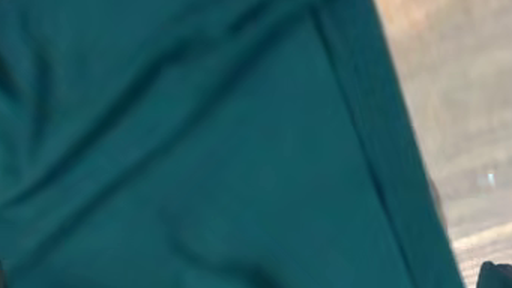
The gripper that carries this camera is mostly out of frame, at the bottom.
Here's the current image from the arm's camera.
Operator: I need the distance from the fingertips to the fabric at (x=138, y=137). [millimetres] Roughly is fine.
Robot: 269 mm
